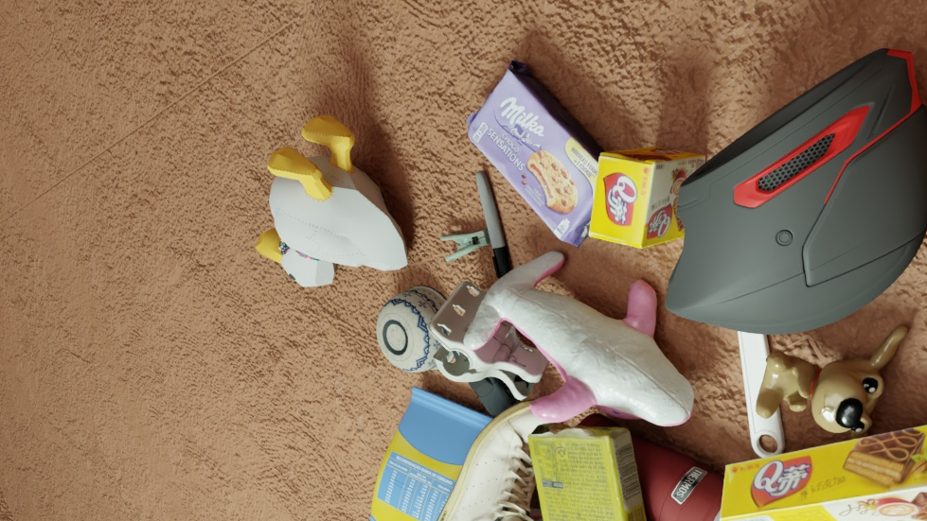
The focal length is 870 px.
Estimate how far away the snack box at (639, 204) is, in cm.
84.3
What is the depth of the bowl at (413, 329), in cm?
113.9
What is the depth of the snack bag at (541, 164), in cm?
94.0
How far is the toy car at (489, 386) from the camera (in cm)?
109.1
